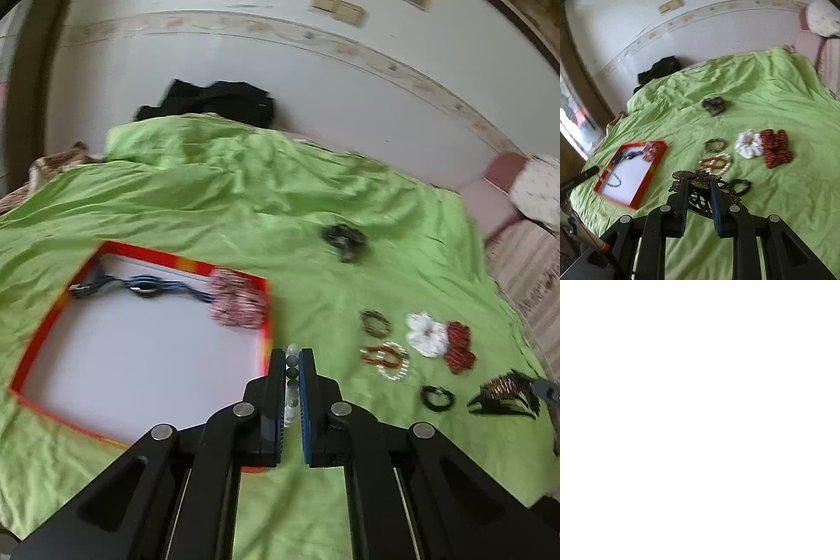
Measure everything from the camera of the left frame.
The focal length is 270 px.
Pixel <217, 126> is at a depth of 59 centimetres.
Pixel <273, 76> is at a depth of 68 centimetres.
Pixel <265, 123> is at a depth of 69 centimetres.
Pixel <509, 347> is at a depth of 45 centimetres.
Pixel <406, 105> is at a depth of 71 centimetres.
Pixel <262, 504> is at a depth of 17 centimetres.
